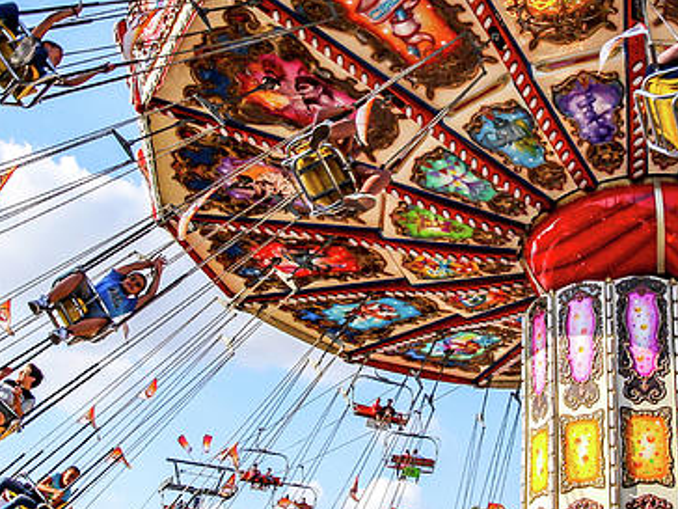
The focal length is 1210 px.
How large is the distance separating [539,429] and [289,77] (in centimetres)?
404

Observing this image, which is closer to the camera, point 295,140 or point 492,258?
point 295,140

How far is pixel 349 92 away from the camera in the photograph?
36.9ft

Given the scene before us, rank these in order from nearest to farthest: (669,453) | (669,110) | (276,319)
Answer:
(669,110)
(669,453)
(276,319)

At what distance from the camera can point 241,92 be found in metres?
11.5

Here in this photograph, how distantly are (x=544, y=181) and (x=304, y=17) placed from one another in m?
3.14

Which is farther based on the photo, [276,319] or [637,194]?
[276,319]

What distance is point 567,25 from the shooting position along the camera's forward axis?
10.1 metres

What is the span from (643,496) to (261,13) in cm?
533

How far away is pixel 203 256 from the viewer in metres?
14.5

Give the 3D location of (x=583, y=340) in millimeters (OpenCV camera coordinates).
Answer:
(2314, 814, 11298)

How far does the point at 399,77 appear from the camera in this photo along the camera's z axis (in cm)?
1041

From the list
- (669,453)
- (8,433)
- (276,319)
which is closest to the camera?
(669,453)

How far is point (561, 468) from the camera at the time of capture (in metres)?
11.0

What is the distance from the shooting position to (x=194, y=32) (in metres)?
10.6

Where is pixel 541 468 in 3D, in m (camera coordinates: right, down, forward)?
(1.89, 2.00, 11.23)

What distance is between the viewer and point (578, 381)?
11195 mm

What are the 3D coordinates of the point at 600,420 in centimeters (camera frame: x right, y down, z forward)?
(236, 150, 1080)

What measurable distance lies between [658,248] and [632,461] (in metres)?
2.08

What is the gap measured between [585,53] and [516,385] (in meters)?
8.55

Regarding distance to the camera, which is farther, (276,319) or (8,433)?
(276,319)

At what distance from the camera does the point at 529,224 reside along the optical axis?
12572mm

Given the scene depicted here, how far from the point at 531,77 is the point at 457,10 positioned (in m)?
1.05
